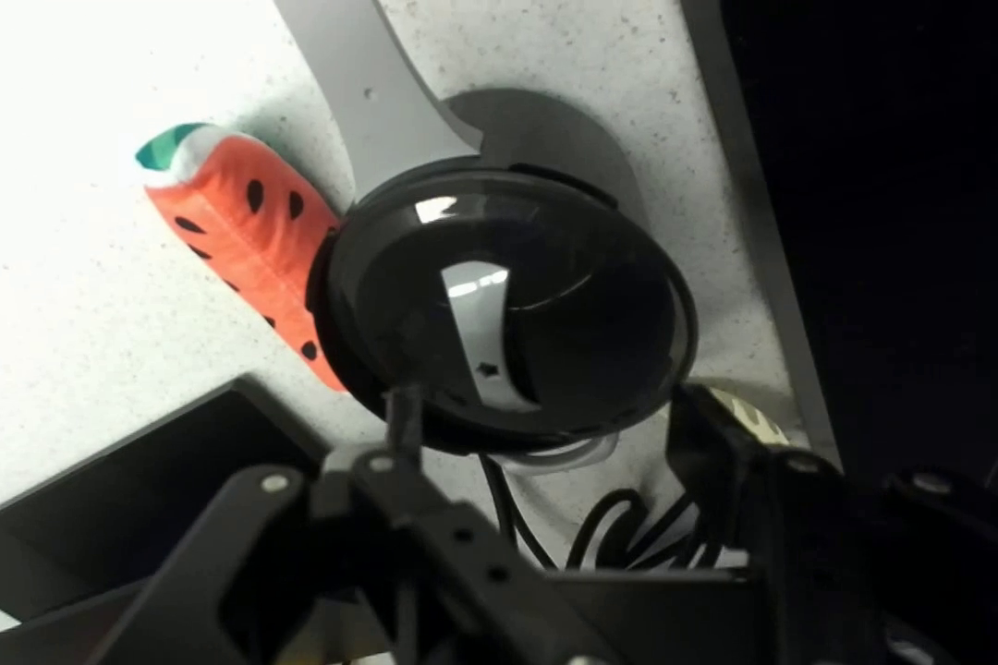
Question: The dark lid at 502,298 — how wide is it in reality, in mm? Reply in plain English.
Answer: Edge to edge, the dark lid at 502,298 spans 111 millimeters.

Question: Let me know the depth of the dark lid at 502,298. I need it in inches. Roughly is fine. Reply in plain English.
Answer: From where the picture was taken, the dark lid at 502,298 is about 7 inches away.

